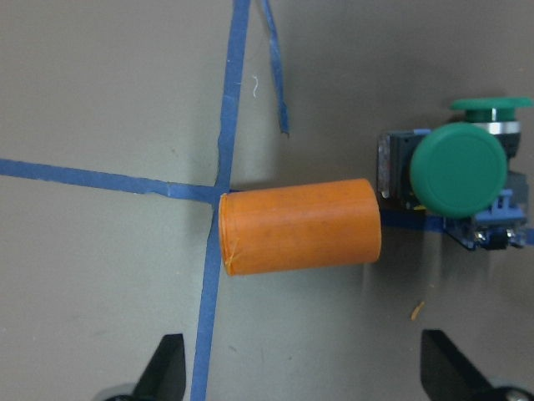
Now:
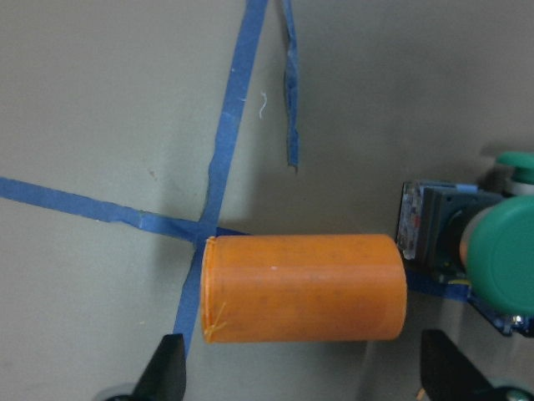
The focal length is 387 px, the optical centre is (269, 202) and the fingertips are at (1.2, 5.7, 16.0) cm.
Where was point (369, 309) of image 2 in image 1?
[351, 234]
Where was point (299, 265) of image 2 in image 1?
[293, 205]
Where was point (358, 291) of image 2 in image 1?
[341, 221]
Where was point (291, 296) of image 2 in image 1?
[289, 229]
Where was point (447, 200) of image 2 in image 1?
[405, 141]
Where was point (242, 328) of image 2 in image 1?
[254, 258]
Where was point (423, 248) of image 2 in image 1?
[393, 185]
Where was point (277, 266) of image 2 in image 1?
[276, 207]
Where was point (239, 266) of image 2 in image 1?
[246, 210]
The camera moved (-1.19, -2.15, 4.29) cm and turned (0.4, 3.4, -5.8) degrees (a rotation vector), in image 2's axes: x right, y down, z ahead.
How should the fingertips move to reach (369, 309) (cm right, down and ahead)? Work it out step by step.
In image 1: (351, 234)
Lens distortion: small
With the camera's turn undone = (351, 234) rotated by (-0.4, -3.4, 5.8) degrees = (324, 243)
Shift in y = 243 - 309 = -66 px
Pixels from centre = 243 - 202 = 41 px
Depth = (focal length * move down - pixels from centre * move ahead) / shift = (387 * (-2.15) - 41 * 4.29) / (-66) = (-832.05 - 175.89) / (-66) = -1007.94 / (-66) = 15.3 cm
Right of the camera = (x - centre x) * depth / focal length = (369 - 269) * 15.3 / 387 = 4.0 cm
Down from the camera = (y - centre y) * depth / focal length = (309 - 202) * 15.3 / 387 = 4.2 cm
Offset = (right, down, depth) - fingertips = (4.0, 4.2, 15.3) - (1.2, 5.7, 16.0) = (2.8, -1.5, -0.7) cm
Between the fingers? maybe
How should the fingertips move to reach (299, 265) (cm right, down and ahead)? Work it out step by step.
In image 1: (293, 205)
Lens distortion: small
With the camera's turn undone = (293, 205) rotated by (-0.4, -3.4, 5.8) degrees = (269, 209)
Shift in y = 209 - 265 = -56 px
Pixels from centre = 209 - 202 = 7 px
Depth = (focal length * move down - pixels from centre * move ahead) / shift = (387 * (-2.15) - 7 * 4.29) / (-56) = (-832.05 - 30.03) / (-56) = -862.08 / (-56) = 15.4 cm
Right of the camera = (x - centre x) * depth / focal length = (299 - 269) * 15.4 / 387 = 1.2 cm
Down from the camera = (y - centre y) * depth / focal length = (265 - 202) * 15.4 / 387 = 2.5 cm
Offset = (right, down, depth) - fingertips = (1.2, 2.5, 15.4) - (1.2, 5.7, 16.0) = (0.0, -3.2, -0.6) cm
Between the fingers? no
